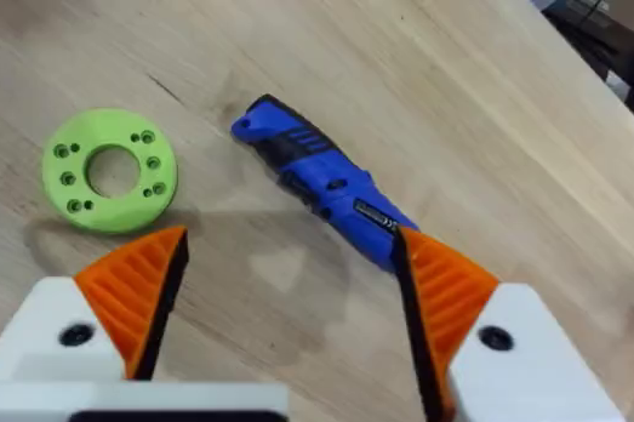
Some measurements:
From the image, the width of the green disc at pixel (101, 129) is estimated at 86mm.
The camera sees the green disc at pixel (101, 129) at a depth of 305mm.
